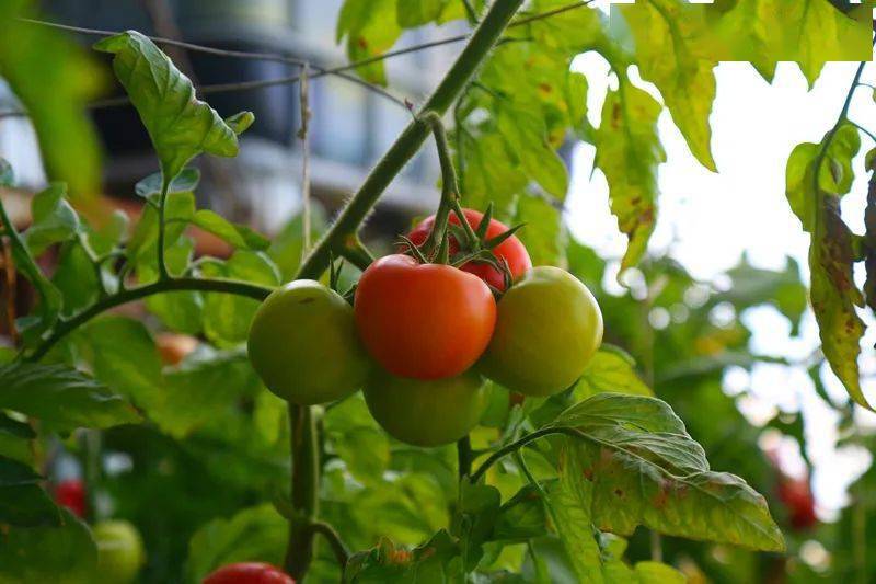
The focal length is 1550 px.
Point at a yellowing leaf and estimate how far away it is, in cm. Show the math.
Location: (632, 163)
Opposite edges: (623, 78), (636, 262)
Size in the image = √((636 - 623)² + (262 - 78)²) = 184 px
Actual size ≈ 10.2 cm
Depth = focal length · actual size / size in the image = 1550 · 10.2 / 184 = 85.9 cm
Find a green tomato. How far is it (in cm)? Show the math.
Location: (543, 333)
Opposite edges: (513, 390), (574, 276)
Size in the image = √((574 - 513)² + (390 - 276)²) = 129 px
Actual size ≈ 6.0 cm
Depth = focal length · actual size / size in the image = 1550 · 6.0 / 129 = 72.1 cm
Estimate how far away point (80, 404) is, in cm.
79.7
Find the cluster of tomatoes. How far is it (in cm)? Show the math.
Location: (429, 334)
Opposite edges: (252, 357), (600, 315)
Size in the image = √((600 - 252)² + (357 - 315)²) = 351 px
Actual size ≈ 16.2 cm
Depth = focal length · actual size / size in the image = 1550 · 16.2 / 351 = 71.5 cm
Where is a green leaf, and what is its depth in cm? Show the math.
Location: (830, 248)
Opposite edges: (819, 145), (859, 403)
Size in the image = √((859 - 819)² + (403 - 145)²) = 261 px
Actual size ≈ 12.5 cm
Depth = focal length · actual size / size in the image = 1550 · 12.5 / 261 = 74.2 cm
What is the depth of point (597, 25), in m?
0.885
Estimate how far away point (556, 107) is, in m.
0.926
